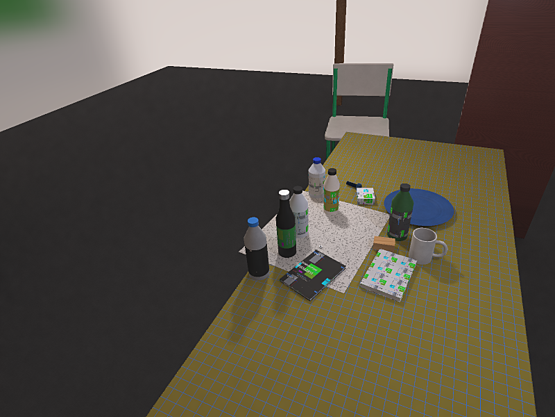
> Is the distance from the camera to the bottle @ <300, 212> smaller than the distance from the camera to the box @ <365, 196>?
Yes.
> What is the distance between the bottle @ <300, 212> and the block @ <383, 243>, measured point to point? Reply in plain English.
Close to 0.286 m.
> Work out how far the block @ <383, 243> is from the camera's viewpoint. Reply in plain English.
Maybe 1.155 m.
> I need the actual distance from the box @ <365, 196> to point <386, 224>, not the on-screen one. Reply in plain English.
0.157 m
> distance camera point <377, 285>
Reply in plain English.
It's about 1.025 m away.
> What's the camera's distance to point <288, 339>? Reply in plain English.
Roughly 0.918 m from the viewpoint.
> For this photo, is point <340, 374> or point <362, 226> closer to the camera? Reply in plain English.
Should be point <340, 374>.
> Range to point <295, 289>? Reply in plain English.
Approximately 1.041 m.
